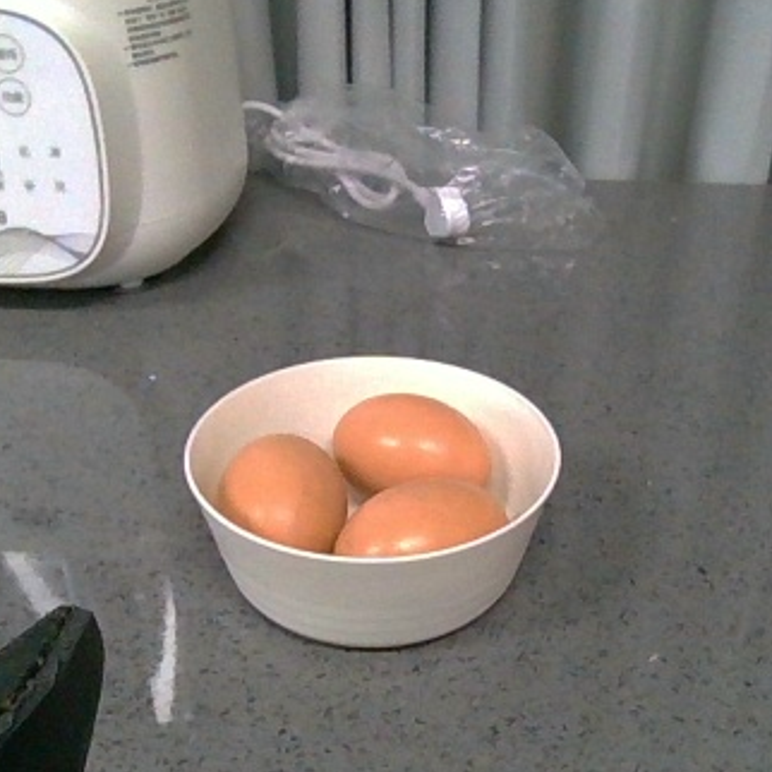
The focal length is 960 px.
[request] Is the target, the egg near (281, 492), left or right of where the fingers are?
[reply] It's left for the egg near (281, 492).
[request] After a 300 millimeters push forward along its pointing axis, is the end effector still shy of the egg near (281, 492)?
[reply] No.
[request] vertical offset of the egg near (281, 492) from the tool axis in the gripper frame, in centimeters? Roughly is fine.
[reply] Move the gripper 10 centimeters down.
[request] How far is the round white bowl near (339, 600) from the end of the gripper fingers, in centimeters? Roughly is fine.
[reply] About 17 centimeters.
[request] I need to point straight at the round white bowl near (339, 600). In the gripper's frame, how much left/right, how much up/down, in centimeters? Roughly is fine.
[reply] Shift 2 centimeters left and 11 centimeters down.
